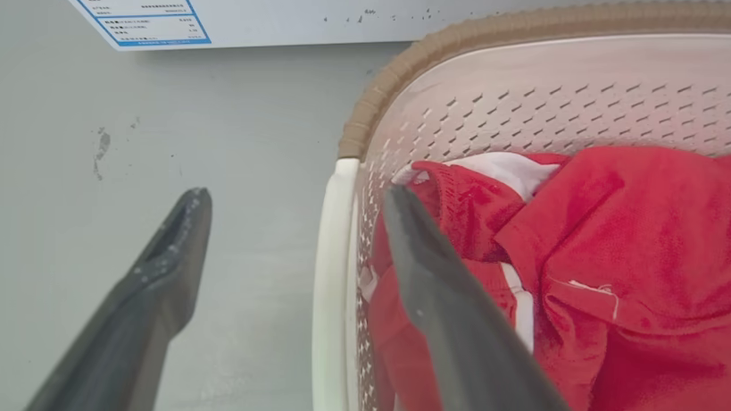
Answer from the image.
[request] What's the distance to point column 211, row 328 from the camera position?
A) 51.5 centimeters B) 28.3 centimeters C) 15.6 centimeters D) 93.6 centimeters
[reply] B)
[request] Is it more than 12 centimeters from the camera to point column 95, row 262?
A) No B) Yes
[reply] B)
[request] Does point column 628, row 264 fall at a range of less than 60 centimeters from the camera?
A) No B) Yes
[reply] B)
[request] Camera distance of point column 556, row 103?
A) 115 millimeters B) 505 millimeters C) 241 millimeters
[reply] C)
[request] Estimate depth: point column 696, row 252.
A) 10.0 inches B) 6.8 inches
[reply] A)
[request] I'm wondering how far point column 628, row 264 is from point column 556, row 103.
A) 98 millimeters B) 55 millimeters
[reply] A)
